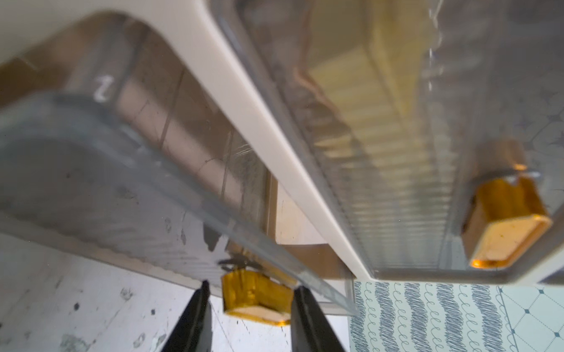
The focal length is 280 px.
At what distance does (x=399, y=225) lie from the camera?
0.111m

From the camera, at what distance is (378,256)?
0.489 feet

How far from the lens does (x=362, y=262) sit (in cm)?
14.7

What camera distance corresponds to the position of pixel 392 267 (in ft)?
0.547

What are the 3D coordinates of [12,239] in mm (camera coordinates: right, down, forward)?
(-84, 19, 81)

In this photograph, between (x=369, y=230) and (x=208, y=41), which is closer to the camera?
(x=208, y=41)

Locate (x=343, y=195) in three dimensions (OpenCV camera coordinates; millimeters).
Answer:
(19, 5, 91)

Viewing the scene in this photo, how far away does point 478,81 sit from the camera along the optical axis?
0.169ft

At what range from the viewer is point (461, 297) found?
1.939 feet

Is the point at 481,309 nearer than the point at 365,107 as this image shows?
No

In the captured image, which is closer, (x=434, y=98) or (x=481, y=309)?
(x=434, y=98)

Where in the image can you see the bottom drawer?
[52, 179]

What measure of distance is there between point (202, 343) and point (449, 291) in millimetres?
633

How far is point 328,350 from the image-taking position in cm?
7.3

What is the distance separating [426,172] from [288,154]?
0.038 metres

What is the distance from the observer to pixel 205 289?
0.308 feet

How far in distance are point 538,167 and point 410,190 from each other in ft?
0.089
